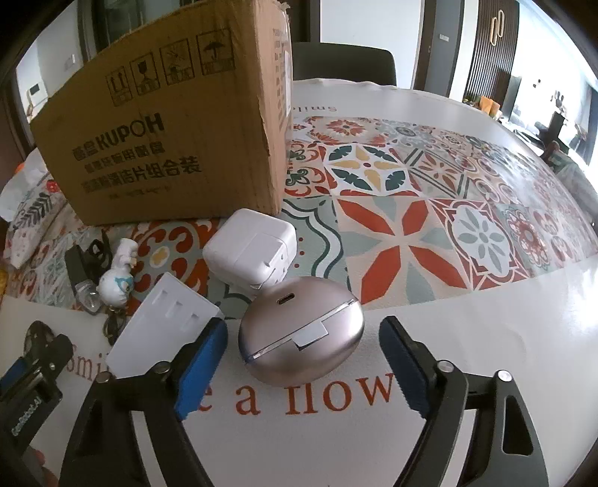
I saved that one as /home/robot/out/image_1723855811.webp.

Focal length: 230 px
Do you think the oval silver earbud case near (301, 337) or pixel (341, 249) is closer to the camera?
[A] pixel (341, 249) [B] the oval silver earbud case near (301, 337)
[B] the oval silver earbud case near (301, 337)

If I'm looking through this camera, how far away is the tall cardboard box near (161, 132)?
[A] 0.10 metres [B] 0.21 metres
[A] 0.10 metres

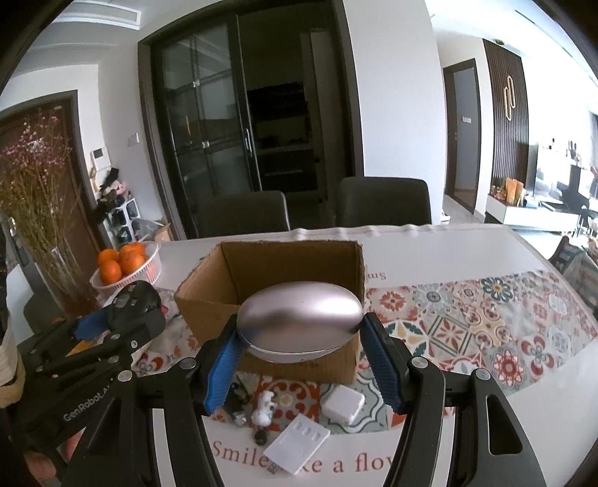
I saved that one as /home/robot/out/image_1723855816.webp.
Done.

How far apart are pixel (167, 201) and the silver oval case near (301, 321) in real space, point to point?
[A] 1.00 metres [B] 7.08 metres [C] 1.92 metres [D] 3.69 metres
[C] 1.92 metres

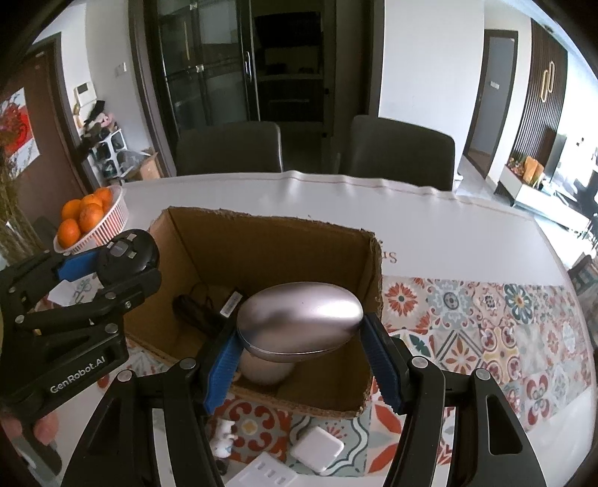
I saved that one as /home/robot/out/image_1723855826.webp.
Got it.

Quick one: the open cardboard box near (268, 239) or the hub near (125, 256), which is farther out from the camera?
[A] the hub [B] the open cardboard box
[B] the open cardboard box

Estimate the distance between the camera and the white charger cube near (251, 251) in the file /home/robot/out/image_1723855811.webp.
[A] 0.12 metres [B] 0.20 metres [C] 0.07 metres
[A] 0.12 metres

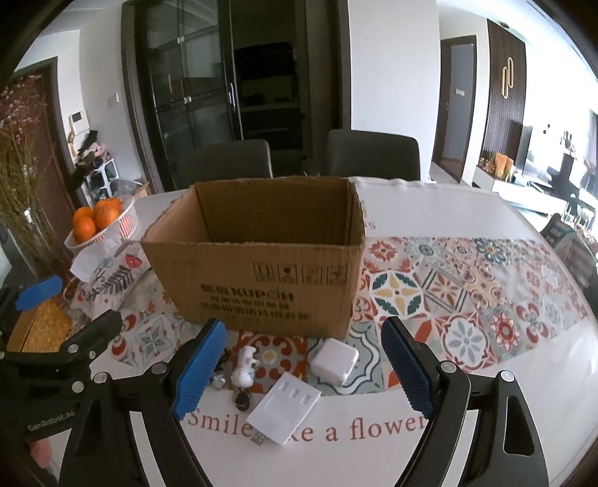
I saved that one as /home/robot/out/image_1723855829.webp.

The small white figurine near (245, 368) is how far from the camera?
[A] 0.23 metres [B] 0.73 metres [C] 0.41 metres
[A] 0.23 metres

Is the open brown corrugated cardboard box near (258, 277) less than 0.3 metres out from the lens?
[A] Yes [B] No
[A] Yes

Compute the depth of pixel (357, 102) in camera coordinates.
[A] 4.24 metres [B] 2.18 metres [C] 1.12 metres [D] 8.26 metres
[C] 1.12 metres

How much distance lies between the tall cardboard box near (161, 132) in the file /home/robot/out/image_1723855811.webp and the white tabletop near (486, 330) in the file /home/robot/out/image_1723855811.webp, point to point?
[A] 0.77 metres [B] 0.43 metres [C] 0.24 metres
[C] 0.24 metres

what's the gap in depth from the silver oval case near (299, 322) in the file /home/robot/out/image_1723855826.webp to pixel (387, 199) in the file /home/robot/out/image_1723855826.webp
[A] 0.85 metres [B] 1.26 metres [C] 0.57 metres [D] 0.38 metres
[D] 0.38 metres

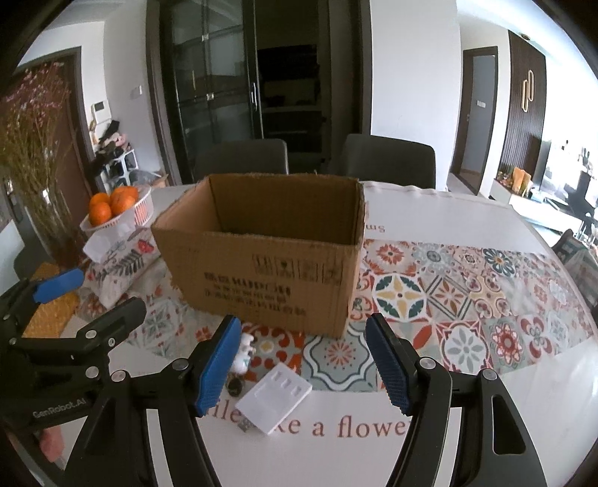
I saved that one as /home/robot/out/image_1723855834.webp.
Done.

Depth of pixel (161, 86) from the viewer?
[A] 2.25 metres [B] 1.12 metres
[B] 1.12 metres

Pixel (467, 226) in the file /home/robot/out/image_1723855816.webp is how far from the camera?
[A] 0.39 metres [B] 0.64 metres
[B] 0.64 metres

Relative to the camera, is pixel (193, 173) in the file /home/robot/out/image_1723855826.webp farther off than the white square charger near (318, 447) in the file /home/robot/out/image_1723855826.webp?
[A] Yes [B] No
[A] Yes

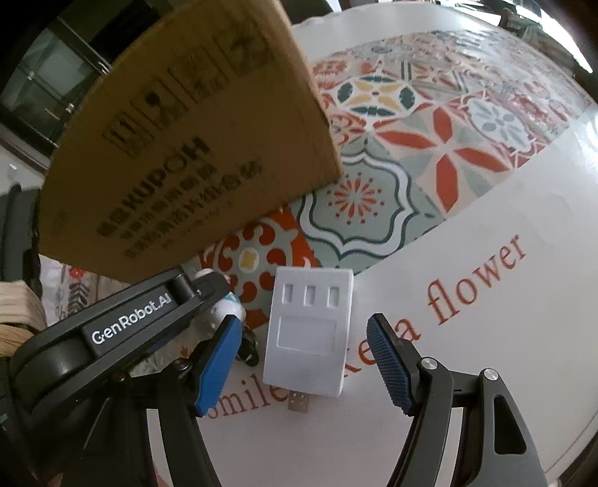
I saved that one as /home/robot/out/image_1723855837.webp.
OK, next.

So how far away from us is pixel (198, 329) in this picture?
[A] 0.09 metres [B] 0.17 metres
[B] 0.17 metres

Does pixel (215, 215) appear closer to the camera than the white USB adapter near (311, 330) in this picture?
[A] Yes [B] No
[B] No

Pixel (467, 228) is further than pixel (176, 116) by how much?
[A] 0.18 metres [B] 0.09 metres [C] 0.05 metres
[C] 0.05 metres

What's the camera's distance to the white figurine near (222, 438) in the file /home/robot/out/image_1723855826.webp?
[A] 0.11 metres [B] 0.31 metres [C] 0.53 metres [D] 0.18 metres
[D] 0.18 metres

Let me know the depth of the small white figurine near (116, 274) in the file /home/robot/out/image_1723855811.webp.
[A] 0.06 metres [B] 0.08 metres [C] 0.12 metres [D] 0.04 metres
[C] 0.12 metres

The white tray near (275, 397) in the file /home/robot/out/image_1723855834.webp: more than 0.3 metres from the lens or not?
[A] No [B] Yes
[A] No

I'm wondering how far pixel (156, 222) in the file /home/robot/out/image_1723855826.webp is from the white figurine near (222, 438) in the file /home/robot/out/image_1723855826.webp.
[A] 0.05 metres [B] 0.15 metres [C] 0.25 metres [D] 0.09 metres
[C] 0.25 metres

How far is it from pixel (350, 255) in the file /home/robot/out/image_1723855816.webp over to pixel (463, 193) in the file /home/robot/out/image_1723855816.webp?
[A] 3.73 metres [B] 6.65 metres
[A] 3.73 metres

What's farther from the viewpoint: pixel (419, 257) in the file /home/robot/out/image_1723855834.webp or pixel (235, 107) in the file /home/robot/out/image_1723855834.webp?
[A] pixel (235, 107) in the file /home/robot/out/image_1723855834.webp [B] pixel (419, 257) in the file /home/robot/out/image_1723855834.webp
[A] pixel (235, 107) in the file /home/robot/out/image_1723855834.webp

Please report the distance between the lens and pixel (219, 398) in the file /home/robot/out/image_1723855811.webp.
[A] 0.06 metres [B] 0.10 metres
[B] 0.10 metres

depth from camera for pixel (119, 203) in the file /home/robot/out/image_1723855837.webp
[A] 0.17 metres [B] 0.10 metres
[B] 0.10 metres

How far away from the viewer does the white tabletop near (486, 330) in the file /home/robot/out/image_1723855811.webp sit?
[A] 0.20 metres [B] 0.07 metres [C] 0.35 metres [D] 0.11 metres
[D] 0.11 metres

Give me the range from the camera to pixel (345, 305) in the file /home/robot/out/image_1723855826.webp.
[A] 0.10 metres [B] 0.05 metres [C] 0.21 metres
[A] 0.10 metres

